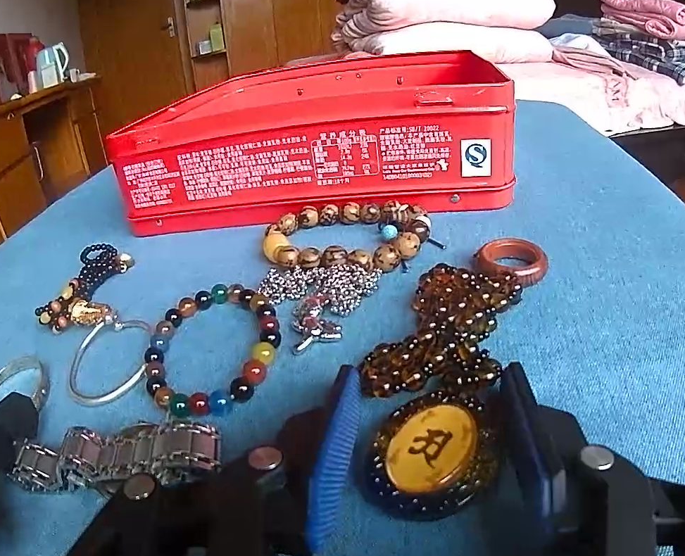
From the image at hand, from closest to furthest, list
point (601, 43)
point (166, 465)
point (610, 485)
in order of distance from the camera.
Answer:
point (610, 485)
point (166, 465)
point (601, 43)

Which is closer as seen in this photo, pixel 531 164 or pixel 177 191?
pixel 177 191

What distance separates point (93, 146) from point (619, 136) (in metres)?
2.317

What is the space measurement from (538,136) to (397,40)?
37.80 inches

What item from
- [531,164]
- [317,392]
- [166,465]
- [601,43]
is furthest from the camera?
[601,43]

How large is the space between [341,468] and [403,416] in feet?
0.092

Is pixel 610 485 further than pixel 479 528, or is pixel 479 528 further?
pixel 479 528

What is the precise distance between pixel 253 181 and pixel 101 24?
4.060 metres

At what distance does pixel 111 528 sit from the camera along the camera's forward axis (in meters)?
0.058

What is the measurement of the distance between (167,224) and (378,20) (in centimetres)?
111.0

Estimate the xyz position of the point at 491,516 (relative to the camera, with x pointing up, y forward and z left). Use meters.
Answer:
(-0.056, 0.086, -0.032)

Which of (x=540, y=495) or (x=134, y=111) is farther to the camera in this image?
(x=134, y=111)

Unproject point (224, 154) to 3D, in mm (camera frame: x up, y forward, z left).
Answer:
(66, 223, 66)

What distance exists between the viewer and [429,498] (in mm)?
89

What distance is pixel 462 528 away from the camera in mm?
85

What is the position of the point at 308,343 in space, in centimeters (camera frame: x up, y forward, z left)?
(-2.2, 14.8, 1.2)

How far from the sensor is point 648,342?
4.64 inches

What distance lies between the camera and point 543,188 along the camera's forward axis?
231 mm

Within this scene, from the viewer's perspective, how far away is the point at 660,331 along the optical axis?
120mm

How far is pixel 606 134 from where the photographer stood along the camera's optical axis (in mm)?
1108

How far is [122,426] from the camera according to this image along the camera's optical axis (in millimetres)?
132

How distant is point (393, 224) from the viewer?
20.3 centimetres

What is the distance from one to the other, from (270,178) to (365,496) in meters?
0.173
